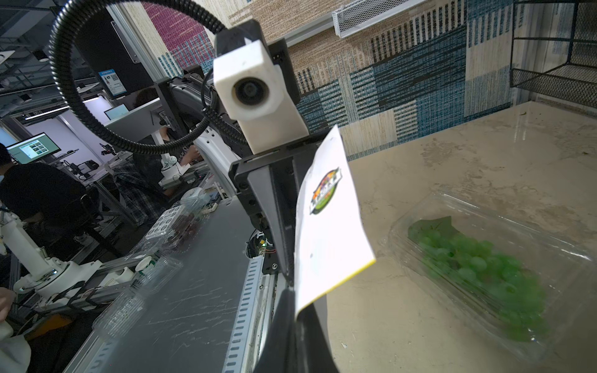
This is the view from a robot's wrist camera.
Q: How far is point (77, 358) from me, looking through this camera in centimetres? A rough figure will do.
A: 51
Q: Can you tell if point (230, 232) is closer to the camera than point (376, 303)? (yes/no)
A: No.
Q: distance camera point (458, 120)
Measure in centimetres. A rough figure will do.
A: 70
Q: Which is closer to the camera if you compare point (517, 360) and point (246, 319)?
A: point (517, 360)
